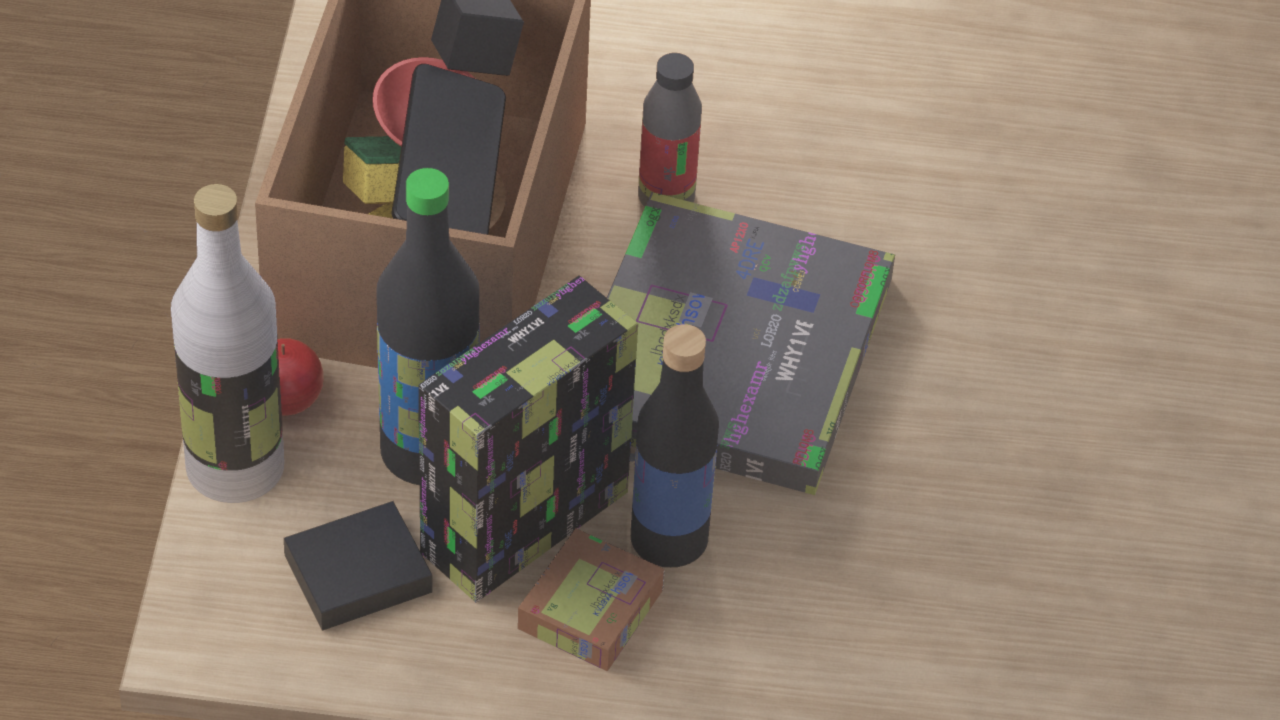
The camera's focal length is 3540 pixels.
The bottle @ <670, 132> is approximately 0.05 metres in width.
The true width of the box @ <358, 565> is 0.09 metres.
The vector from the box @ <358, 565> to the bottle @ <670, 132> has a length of 0.46 metres.
